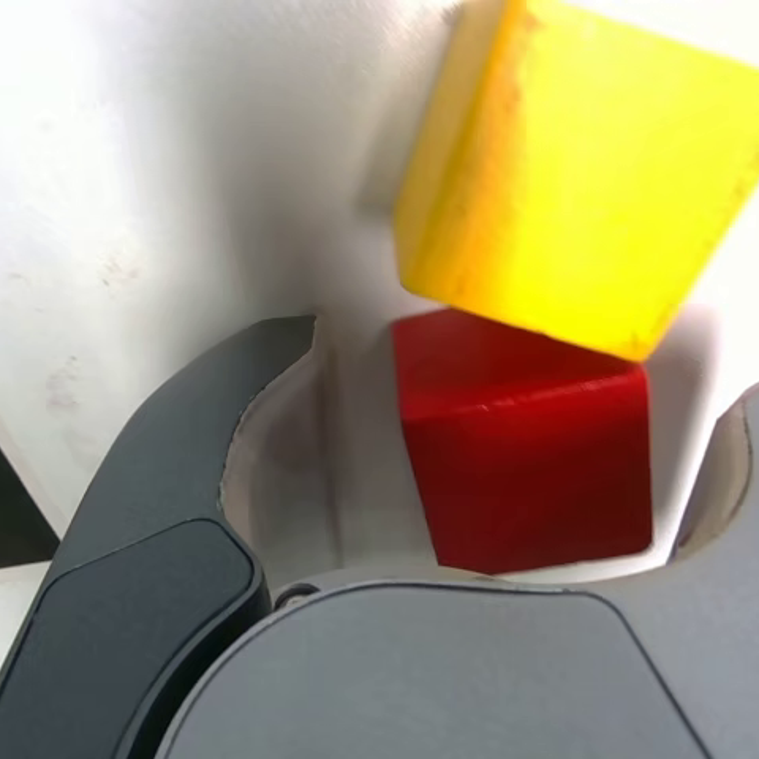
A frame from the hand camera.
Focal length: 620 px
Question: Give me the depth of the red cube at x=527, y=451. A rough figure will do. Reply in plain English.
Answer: Maybe 11 centimetres.

